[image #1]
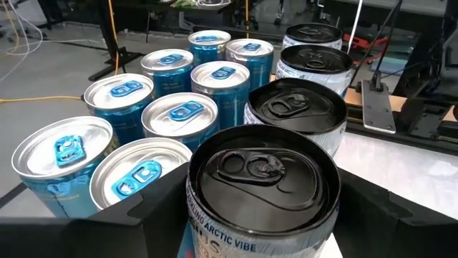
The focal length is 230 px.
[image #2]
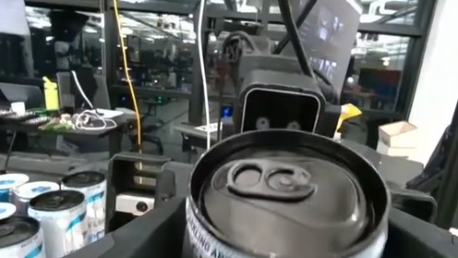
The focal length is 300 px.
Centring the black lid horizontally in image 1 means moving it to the left.
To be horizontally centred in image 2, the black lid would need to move right.
